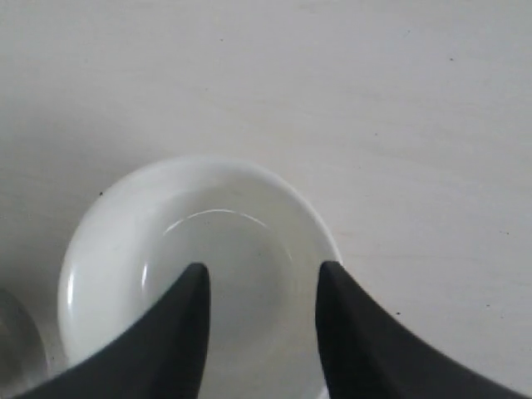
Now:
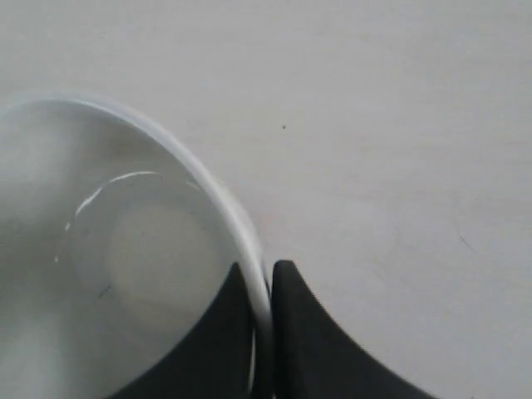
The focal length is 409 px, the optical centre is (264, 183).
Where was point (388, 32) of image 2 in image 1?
[219, 91]
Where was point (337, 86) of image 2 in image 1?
[160, 147]
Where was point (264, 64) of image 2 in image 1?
[71, 109]
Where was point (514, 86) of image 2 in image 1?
[346, 169]
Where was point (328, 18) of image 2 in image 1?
[151, 63]
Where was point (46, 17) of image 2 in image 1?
out of view
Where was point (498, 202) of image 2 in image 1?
hidden
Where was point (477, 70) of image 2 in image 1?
[310, 146]
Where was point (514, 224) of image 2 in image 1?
hidden
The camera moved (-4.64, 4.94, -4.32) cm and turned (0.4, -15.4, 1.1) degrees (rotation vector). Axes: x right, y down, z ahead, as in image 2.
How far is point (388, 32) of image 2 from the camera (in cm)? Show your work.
Match in image 1: (219, 91)
Lens distortion: small
Without the rotation = (219, 91) rotated by (-0.4, 15.4, -1.1) degrees = (328, 93)
Parallax in y = 93 − 32 = 61 px
Pixels from centre = 93 − 183 = -90 px
Depth = (focal length × move down − pixels from centre × move ahead) ÷ parallax = (409 × 4.94 − (-90) × (-4.32)) ÷ 61 = (2020.46 − 388.8) ÷ 61 = 1631.66 ÷ 61 = 26.7 cm
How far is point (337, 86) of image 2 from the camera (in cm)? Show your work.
Match in image 1: (160, 147)
Lens distortion: small
Without the rotation = (160, 147) rotated by (-0.4, 15.4, -1.1) degrees = (271, 152)
Parallax in x = 271 − 337 = -66 px
Pixels from centre = 271 − 264 = 7 px
Depth = (focal length × move right − pixels from centre × move ahead) ÷ parallax = (409 × (-4.64) − 7 × (-4.32)) ÷ (-66) = (-1897.76 − (-30.24)) ÷ (-66) = -1867.52 ÷ (-66) = 28.3 cm
